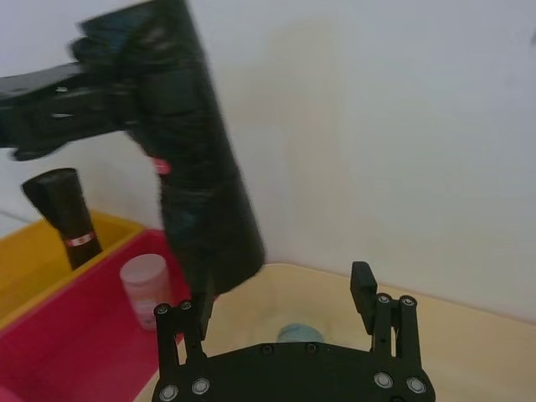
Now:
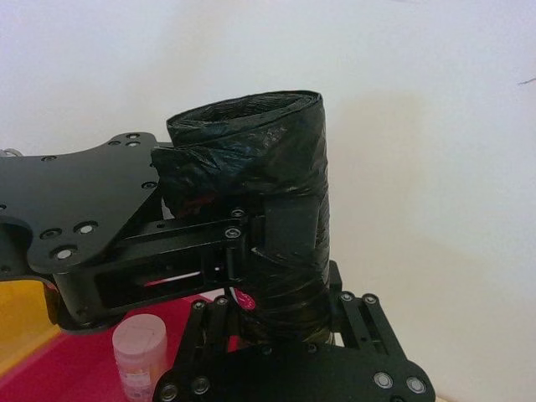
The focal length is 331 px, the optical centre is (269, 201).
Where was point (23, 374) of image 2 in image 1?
[53, 304]
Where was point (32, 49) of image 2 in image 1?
[24, 38]
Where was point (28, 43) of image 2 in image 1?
[21, 32]
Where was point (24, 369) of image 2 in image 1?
[53, 300]
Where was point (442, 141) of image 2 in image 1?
[367, 46]
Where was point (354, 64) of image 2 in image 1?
out of view
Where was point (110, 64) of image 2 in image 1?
hidden
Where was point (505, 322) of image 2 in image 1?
[452, 207]
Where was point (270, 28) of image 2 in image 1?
out of view
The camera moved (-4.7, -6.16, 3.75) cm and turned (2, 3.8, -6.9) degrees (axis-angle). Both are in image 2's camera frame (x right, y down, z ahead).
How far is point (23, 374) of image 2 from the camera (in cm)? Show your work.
In image 1: (53, 304)
Lens distortion: small
Corrected for the turn = (53, 304) rotated by (-2, -3.8, 6.9) degrees = (5, 292)
Disparity in y = 292 - 374 = -82 px
Pixels from centre = 292 - 201 = 91 px
Depth = (focal length * move down - pixels from centre * move ahead) / disparity = (331 * (-6.16) - 91 * 3.75) / (-82) = (-2038.96 - 341.25) / (-82) = -2380.21 / (-82) = 29.0 cm
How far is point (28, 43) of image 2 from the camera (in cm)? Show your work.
In image 1: (21, 32)
Lens distortion: small
Corrected for the turn = (21, 32) rotated by (-2, -3.8, 6.9) degrees = (13, 7)
Disparity in y = 7 - 43 = -36 px
Pixels from centre = 7 - 201 = -194 px
Depth = (focal length * move down - pixels from centre * move ahead) / disparity = (331 * (-6.16) - (-194) * 3.75) / (-36) = (-2038.96 - (-727.5)) / (-36) = -1311.46 / (-36) = 36.4 cm
